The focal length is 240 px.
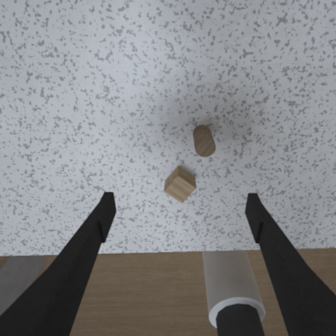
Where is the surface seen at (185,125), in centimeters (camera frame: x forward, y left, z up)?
(26.1, -1.9, 4.7)

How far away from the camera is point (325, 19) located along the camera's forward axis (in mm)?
210

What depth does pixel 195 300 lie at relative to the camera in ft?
5.50

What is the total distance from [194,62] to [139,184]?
0.493 ft

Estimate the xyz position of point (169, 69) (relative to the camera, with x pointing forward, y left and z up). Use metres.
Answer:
(0.237, -0.002, 0.096)

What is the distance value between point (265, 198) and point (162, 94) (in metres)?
0.18

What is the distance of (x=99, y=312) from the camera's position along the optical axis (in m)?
1.77

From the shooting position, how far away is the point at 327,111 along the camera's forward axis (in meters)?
0.25

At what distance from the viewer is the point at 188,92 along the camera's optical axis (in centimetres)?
24.6

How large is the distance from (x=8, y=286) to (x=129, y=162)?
1.33 meters

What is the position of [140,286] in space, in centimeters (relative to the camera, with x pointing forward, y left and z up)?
(163.1, 17.6, -78.6)

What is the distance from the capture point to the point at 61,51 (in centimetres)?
23.6

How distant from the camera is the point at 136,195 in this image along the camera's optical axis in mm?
305

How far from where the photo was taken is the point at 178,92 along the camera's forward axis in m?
0.25

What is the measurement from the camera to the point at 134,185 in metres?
0.30
